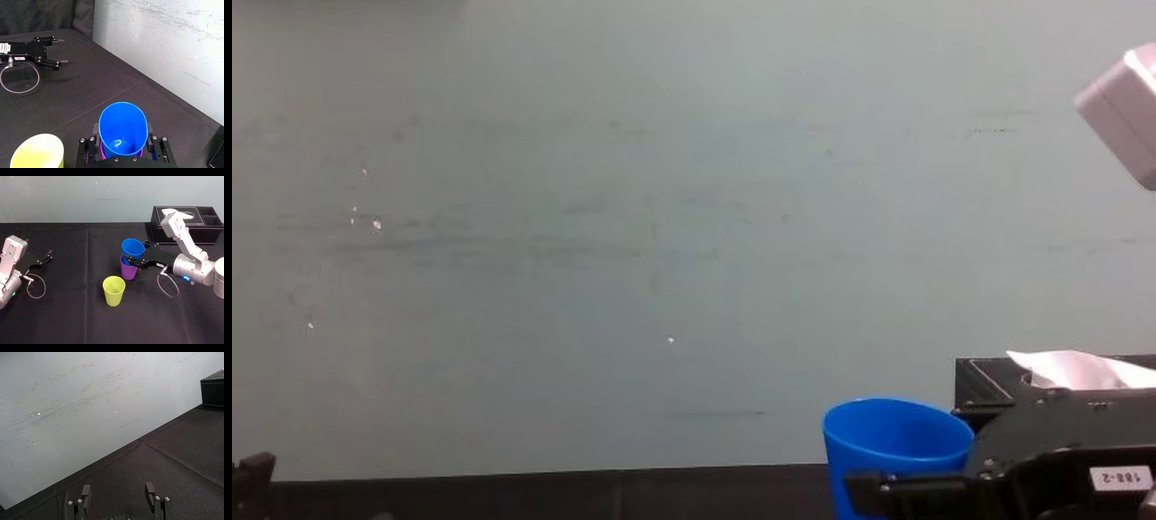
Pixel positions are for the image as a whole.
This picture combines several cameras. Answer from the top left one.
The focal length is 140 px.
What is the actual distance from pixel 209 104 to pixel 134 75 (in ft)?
1.292

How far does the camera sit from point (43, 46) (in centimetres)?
35.4

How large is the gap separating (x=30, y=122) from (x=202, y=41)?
0.665 metres

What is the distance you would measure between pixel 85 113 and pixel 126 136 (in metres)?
0.173

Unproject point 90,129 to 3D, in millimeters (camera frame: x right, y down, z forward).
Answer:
(-52, 99, 315)

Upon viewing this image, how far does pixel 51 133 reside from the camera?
0.968 feet

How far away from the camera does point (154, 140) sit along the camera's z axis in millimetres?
153

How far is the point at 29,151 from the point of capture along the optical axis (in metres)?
0.198

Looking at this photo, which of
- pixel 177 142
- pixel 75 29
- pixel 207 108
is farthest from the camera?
pixel 75 29

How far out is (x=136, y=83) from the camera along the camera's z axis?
47.0 cm

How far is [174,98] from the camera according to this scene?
0.432 m

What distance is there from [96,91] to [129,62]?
0.588 metres

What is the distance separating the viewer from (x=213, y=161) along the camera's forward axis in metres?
0.272

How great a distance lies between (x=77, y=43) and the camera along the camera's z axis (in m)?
0.663

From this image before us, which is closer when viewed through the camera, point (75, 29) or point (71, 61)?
point (71, 61)

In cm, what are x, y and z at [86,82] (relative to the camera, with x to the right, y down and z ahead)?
(-8.6, -1.1, 44.2)

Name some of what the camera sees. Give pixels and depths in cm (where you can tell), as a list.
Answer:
- purple cup (102, 150)
- blue cup (122, 130): 19.5 cm
- yellow-green cup (38, 154): 21.1 cm

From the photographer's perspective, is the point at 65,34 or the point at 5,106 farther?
the point at 65,34
